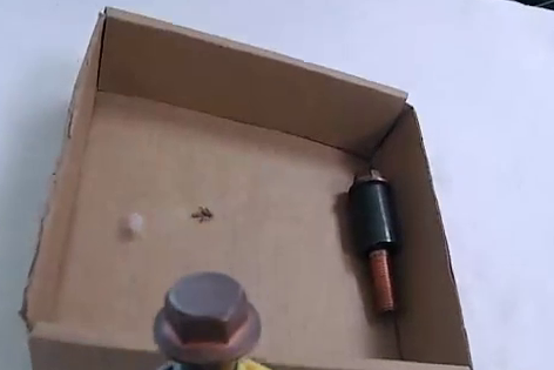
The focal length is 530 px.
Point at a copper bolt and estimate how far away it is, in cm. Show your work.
Location: (207, 318)
Edges: (153, 328), (235, 364)
Size in the image = sqrt((235 - 153)^2 + (364 - 328)^2) = 90 px
Real size ≈ 1.9 cm
Distance = focal length * real size / size in the image = 530 * 1.9 / 90 = 11.2 cm
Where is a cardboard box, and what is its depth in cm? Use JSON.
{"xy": [241, 75], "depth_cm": 25.6}
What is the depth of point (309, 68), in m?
0.25
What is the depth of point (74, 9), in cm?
29.6
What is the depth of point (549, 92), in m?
0.39
